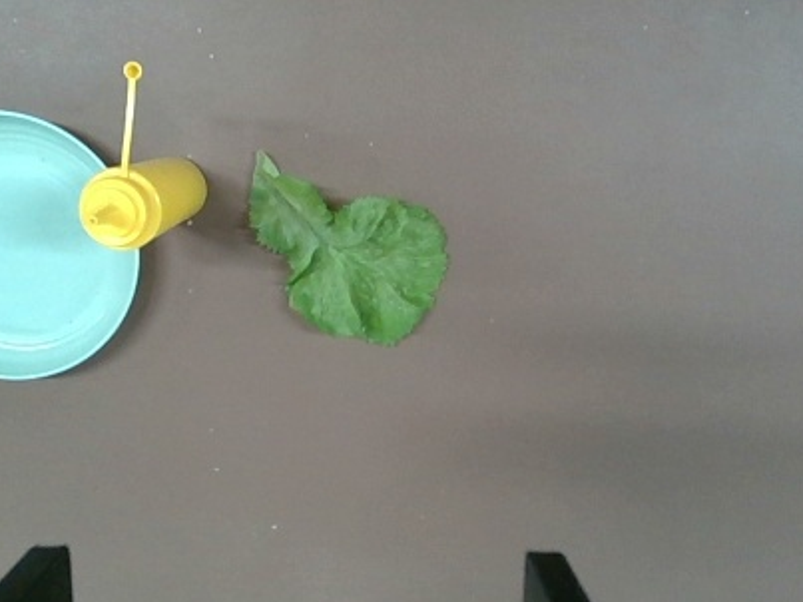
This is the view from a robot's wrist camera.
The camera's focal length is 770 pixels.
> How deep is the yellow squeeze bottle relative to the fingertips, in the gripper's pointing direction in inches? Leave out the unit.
11.0
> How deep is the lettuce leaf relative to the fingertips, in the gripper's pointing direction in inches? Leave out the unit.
16.5
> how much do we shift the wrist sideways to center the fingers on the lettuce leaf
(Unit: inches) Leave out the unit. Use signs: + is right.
+0.8
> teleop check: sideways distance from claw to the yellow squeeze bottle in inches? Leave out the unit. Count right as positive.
-4.1
